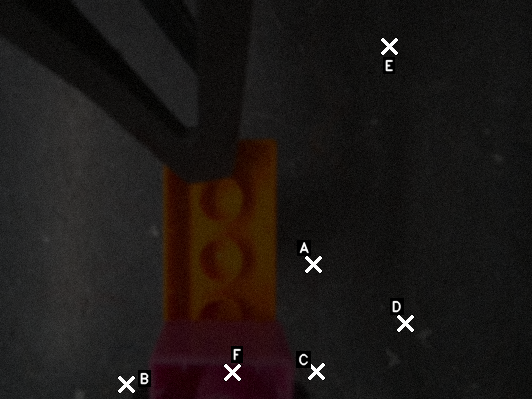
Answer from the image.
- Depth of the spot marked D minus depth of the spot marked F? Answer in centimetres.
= 15.3
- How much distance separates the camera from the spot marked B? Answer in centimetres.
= 22.8
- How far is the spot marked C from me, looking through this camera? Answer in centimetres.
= 23.5
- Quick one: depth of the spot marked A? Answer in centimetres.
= 23.3
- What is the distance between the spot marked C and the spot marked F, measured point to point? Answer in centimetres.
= 16.8
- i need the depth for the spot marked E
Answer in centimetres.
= 23.2
